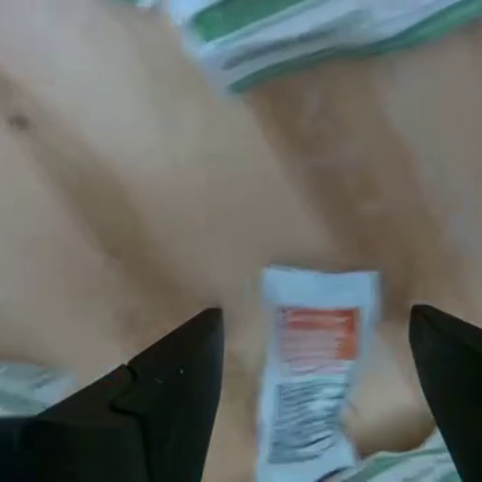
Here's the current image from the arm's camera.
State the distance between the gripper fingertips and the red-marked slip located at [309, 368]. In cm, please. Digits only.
1.3
